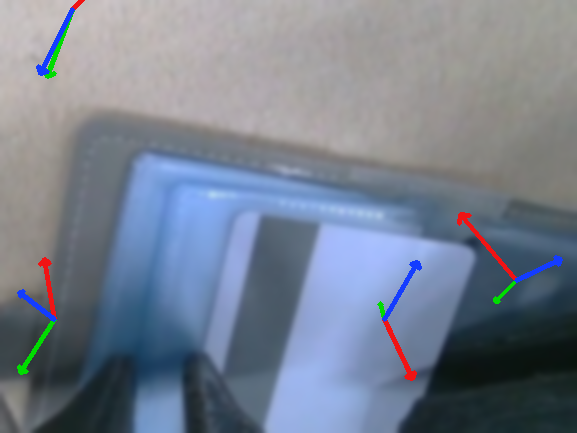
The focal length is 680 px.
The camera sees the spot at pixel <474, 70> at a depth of 16 centimeters.
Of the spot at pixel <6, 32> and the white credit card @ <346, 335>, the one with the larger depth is the white credit card @ <346, 335>.
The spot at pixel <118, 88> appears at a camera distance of 13 centimeters.
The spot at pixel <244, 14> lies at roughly 13 centimeters from the camera.
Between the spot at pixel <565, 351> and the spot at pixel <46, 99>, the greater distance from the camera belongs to the spot at pixel <565, 351>.
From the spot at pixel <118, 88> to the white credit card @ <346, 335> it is 7 centimeters.
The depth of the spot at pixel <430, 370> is 16 centimeters.
